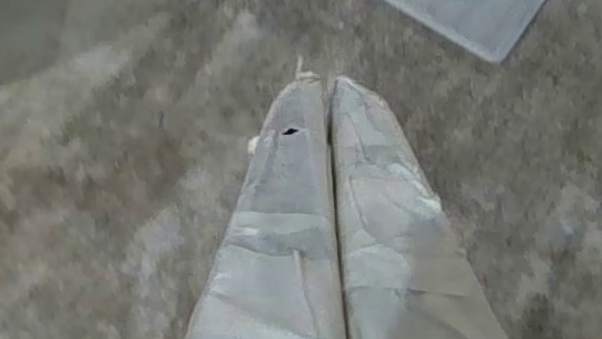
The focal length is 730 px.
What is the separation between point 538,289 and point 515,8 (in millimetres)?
341

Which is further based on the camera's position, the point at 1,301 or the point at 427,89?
the point at 427,89

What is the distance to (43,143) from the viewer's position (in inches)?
29.88

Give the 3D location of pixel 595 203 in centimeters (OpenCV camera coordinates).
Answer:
(31.0, 3.6, 78.4)

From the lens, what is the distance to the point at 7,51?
0.800 meters

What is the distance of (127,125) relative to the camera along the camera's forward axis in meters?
0.776

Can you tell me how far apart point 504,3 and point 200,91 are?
0.384 metres

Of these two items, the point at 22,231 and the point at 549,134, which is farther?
the point at 549,134

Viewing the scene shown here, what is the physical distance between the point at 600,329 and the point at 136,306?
45.6cm

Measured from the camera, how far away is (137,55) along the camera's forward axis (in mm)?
811

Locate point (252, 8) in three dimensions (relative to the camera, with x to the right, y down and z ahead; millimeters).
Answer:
(-60, -191, 850)

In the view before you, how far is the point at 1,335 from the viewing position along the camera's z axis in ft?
2.223

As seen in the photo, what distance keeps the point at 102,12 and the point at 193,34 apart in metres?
0.111

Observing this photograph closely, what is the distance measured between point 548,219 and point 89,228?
1.563 feet

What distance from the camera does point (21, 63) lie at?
2.609 feet

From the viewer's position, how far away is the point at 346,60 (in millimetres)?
825

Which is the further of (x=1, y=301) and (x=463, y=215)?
(x=463, y=215)

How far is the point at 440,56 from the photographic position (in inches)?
33.16

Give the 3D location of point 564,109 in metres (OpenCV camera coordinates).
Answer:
(0.295, -0.067, 0.827)

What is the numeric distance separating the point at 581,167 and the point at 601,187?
0.095 feet

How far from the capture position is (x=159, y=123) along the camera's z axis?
0.780m
